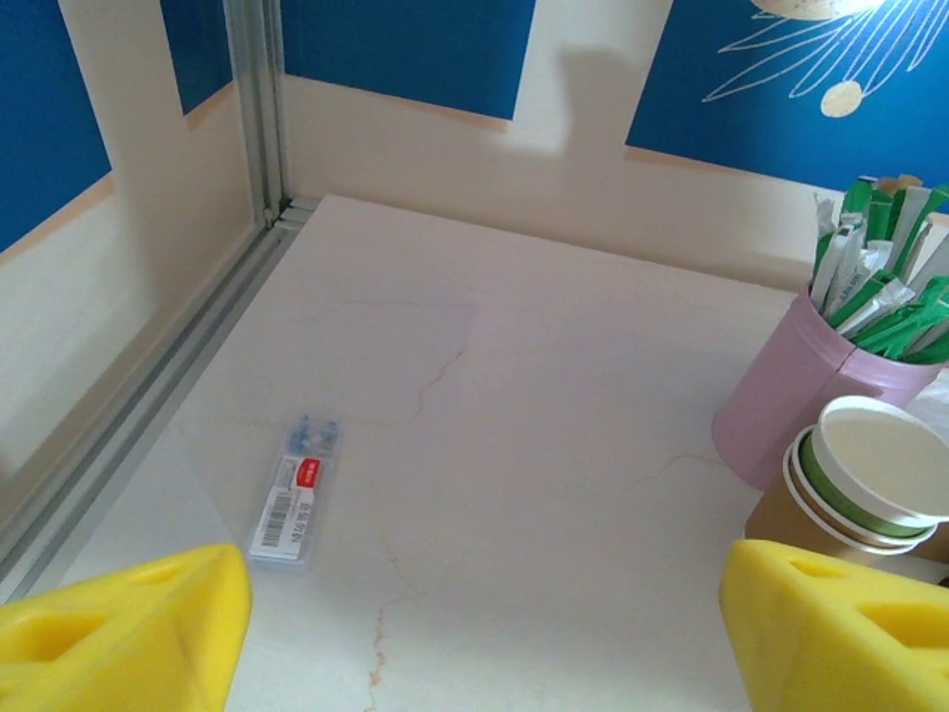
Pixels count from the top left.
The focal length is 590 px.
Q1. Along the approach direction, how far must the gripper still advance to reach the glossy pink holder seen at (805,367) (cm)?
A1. Roughly 29.6 centimetres.

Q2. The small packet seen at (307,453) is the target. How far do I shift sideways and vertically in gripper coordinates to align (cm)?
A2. Aligning the claw with the small packet seen at (307,453) in gripper coordinates takes 12.5 centimetres left and 17.5 centimetres down.

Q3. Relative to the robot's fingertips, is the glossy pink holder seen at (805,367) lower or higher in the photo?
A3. The glossy pink holder seen at (805,367) is higher in the photo.

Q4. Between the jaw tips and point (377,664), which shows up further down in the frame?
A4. In the frame, point (377,664) appears further down.

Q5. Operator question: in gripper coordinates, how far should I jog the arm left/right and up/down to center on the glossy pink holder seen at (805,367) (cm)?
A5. It's 22.9 centimetres right and 11.2 centimetres down in the gripper's frame.

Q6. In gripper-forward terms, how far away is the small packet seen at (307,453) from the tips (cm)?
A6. 27.9 centimetres forward.

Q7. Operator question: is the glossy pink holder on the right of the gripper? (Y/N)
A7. Y

